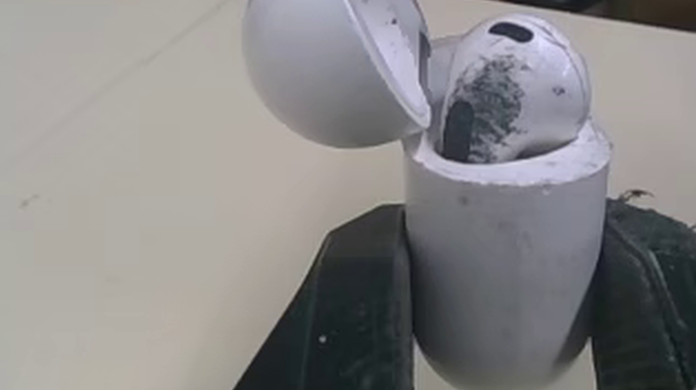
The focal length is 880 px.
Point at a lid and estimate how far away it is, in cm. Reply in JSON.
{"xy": [331, 32], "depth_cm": 7.6}
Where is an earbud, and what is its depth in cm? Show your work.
Location: (519, 83)
Opposite edges: (446, 89), (588, 89)
Size in the image = 588 − 446 = 142 px
Real size ≈ 1.3 cm
Distance = focal length × real size / size in the image = 880 × 1.3 / 142 = 8.1 cm
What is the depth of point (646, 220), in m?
0.08
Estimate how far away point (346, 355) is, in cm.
6.8
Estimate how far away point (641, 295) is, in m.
0.07
